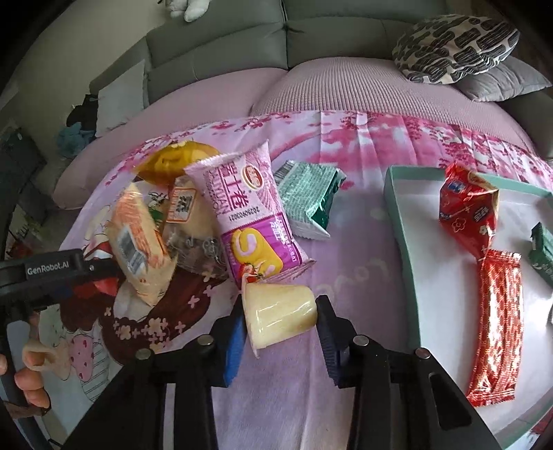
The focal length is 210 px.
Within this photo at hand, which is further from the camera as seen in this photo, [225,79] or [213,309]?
[225,79]

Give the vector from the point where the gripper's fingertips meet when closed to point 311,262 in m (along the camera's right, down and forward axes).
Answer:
(0.021, -0.023, 0.021)

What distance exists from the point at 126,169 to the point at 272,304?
0.403 metres

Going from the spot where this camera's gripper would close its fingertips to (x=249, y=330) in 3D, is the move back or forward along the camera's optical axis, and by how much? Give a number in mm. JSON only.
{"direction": "back", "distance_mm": 33}

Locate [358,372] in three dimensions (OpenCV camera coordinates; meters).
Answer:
(0.028, 0.047, 0.063)

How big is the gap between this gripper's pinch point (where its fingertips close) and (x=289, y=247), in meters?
0.035

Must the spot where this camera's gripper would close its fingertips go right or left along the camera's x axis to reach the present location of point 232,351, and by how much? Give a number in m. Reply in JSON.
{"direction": "left", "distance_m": 0.020}

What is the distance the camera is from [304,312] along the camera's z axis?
0.337ft

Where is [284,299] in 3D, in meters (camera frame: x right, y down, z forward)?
(0.002, 0.028, 0.103)

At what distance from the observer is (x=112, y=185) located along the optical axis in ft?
0.957

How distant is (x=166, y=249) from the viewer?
0.151m

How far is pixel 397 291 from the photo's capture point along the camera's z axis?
4.98 inches

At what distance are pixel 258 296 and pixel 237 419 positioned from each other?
0.295 feet

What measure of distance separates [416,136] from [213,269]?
28.4 cm

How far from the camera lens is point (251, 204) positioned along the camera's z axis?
13.1cm

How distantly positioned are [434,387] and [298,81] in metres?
0.545

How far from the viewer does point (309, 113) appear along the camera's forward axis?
285 mm

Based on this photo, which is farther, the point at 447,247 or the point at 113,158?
the point at 113,158

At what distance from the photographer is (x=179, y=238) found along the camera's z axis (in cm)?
15.5

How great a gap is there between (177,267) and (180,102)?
0.660 m

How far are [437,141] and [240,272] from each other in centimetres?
29.0

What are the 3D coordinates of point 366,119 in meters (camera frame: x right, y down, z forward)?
(0.123, -0.179, 0.249)

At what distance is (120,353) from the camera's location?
0.137 m

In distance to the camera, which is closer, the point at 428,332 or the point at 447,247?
the point at 428,332

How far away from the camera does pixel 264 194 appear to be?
0.433 ft

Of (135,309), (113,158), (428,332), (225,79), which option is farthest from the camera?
(225,79)

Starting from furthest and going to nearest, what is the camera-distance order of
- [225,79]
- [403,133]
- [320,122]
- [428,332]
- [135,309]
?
[225,79]
[320,122]
[403,133]
[135,309]
[428,332]
